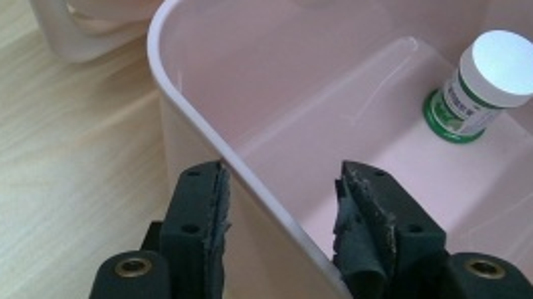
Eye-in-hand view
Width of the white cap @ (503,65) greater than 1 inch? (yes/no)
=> yes
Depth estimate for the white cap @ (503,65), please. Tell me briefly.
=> That's 8.6 inches.
